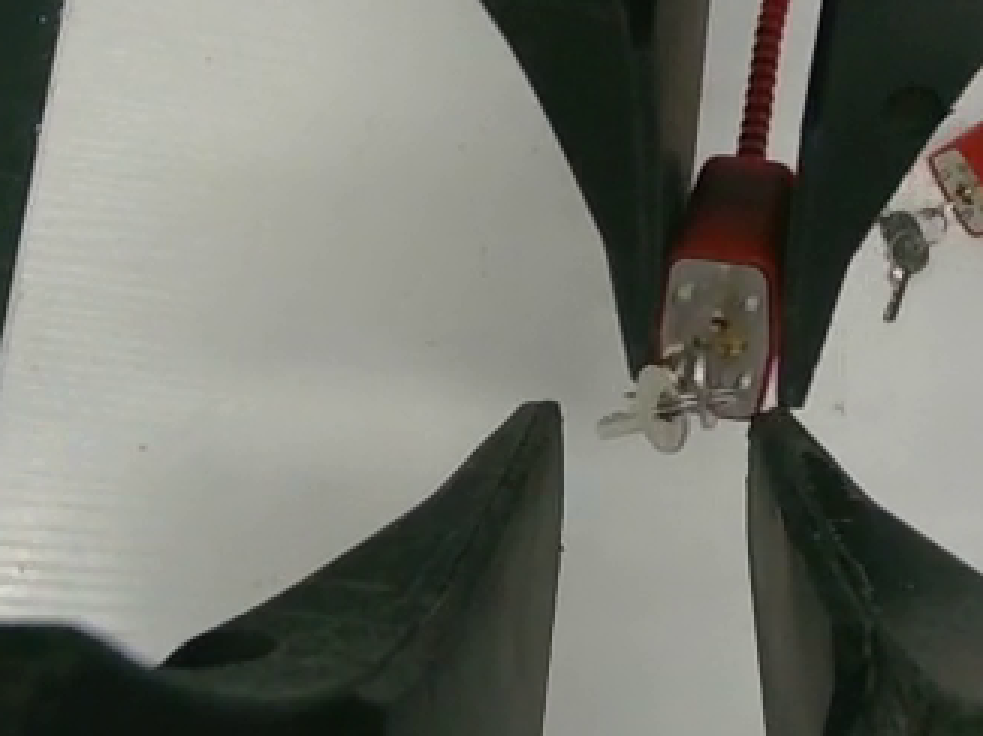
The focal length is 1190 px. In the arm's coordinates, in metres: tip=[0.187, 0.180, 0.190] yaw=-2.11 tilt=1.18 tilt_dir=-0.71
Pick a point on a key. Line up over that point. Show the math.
Key: pixel (906, 239)
Going straight down, the gripper lands at: (391, 536)
Gap right in the image ≈ 0.165 m
Gap up in the image ≈ 0.102 m
Image right, in the arm's axes = (cos(yaw), sin(yaw)) = (cos(-2.11), sin(-2.11)) = (-0.513, -0.858)
Image up, in the arm's axes = (-sin(yaw), cos(yaw)) = (0.858, -0.513)
Move = gap right * image right + gap up * image up = 0.165 * (-0.513, -0.858) + 0.102 * (0.858, -0.513) = (0.003, -0.194) m
Target = tip + move = (0.187, 0.180) + (0.003, -0.194) = (0.190, -0.014) m
Distance to move = sqrt(0.003^2 + (-0.194)^2) = 0.194 m
Lined up already (within 0.02 m)? 0.194 >= 0.02, so no
